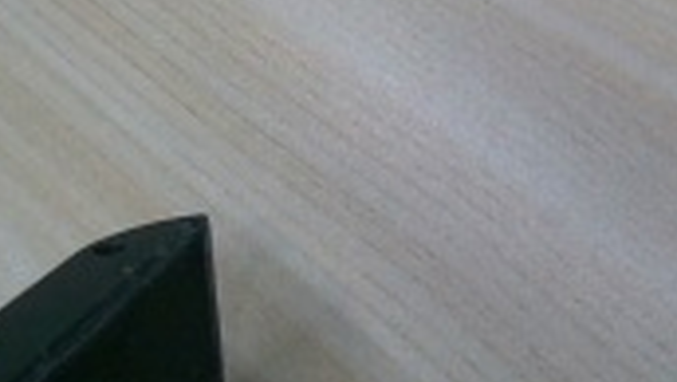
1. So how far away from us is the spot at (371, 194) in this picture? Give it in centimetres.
About 11.5 cm
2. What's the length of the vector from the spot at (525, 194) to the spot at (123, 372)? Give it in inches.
About 2.2 in
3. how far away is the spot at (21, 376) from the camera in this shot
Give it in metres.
About 0.064 m
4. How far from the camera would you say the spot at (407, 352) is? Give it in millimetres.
About 105 mm
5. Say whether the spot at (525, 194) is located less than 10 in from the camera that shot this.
Yes
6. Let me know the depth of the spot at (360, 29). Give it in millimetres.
About 127 mm
